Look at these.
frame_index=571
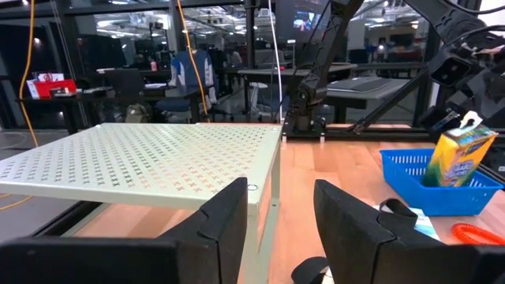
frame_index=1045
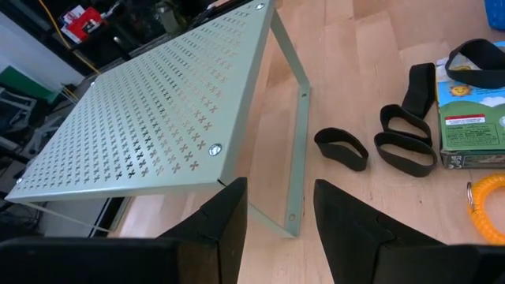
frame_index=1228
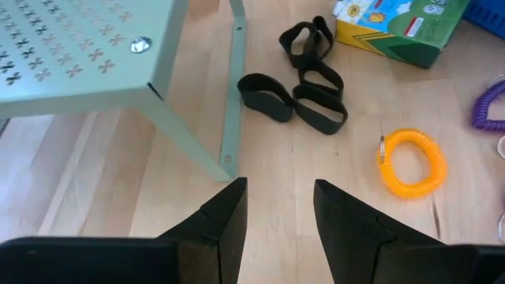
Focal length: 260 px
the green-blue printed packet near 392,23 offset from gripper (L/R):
Right: 5 inches.
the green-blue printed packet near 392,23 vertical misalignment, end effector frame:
Up: 3 inches.
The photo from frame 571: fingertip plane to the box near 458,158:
9 inches.
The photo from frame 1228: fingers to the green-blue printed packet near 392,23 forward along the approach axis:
7 inches.
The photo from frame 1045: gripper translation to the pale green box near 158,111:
Left: 4 inches, up: 0 inches, forward: 5 inches.
